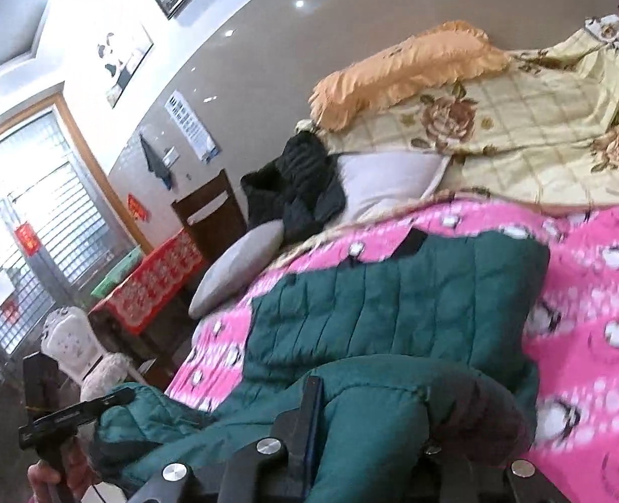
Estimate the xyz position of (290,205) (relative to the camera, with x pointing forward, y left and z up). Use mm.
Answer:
(1121, 70, 170)

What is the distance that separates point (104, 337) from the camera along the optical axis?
83.84 inches

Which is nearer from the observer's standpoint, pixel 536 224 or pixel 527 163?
pixel 536 224

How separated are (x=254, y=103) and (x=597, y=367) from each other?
171.5 centimetres

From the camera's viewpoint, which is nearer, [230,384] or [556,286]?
[556,286]

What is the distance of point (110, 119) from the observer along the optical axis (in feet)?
6.769

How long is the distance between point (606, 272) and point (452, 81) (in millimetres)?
798

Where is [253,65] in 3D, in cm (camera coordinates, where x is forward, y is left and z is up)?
(139.8, 30.8, 98.6)

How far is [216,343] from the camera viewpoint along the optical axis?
0.709 metres

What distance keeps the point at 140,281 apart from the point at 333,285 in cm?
174.4

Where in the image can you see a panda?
[124, 54]

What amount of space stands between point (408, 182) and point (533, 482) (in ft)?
2.970

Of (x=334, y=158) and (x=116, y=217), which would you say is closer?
(x=334, y=158)

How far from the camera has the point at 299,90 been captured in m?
1.383

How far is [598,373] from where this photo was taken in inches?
7.33

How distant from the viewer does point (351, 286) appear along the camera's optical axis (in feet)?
1.399

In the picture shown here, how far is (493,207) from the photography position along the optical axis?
1.545ft

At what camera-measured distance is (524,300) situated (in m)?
0.261
